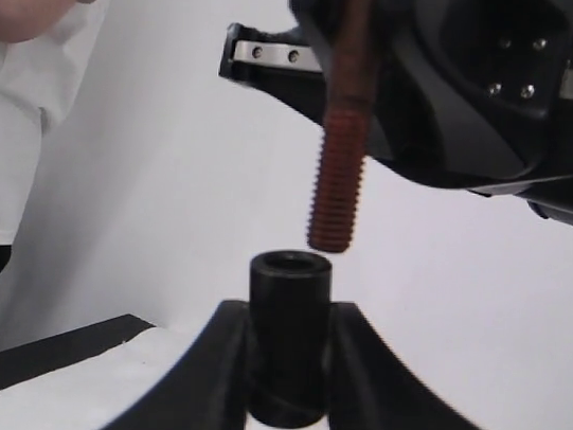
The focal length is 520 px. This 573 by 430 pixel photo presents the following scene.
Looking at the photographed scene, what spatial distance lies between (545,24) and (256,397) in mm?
112

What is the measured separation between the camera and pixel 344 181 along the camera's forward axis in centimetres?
9.6

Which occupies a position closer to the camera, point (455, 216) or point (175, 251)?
point (455, 216)

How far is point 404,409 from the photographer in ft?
0.250

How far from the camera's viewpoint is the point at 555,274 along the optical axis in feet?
1.924

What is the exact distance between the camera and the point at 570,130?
0.144m

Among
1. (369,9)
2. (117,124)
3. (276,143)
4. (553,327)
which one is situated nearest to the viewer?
(369,9)

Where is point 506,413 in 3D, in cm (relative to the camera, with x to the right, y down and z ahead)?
(25.4, 22.9, 62.4)

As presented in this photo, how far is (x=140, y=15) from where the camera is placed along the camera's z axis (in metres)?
0.787

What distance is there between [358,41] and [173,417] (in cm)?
6.8

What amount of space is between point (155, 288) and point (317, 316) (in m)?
0.752

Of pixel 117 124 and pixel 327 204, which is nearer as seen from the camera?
pixel 327 204

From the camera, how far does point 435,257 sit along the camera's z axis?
25.12 inches

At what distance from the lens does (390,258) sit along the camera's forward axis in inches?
26.04

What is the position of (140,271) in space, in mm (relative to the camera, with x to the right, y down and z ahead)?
(-232, 90, 830)

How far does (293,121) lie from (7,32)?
346mm

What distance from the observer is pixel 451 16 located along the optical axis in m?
0.110

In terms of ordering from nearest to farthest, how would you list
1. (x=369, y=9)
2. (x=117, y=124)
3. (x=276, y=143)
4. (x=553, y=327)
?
(x=369, y=9) < (x=553, y=327) < (x=276, y=143) < (x=117, y=124)

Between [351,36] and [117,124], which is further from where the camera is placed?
[117,124]

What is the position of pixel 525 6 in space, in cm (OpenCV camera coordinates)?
(5.9, -5.2, 13.0)

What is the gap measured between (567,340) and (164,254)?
546mm

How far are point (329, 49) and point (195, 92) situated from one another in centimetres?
69.2

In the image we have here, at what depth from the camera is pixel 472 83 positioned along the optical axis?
0.115 m
